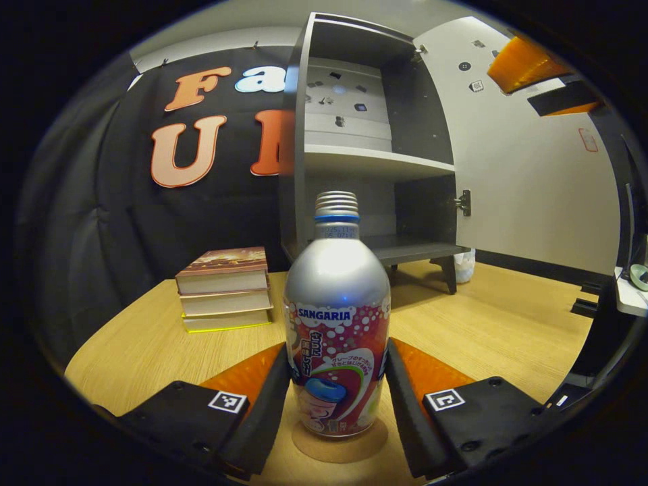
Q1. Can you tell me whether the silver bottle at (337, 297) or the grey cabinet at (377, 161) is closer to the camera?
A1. The silver bottle.

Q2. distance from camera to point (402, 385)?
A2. 0.076 m.

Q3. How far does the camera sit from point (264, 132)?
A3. 0.680 m.

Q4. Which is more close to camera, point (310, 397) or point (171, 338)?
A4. Point (310, 397).

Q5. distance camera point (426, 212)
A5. 0.517 m.

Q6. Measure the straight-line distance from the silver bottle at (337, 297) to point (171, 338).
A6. 0.401 m.

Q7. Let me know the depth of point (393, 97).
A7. 0.575 m.

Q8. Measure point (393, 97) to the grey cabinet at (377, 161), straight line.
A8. 0.484 m.

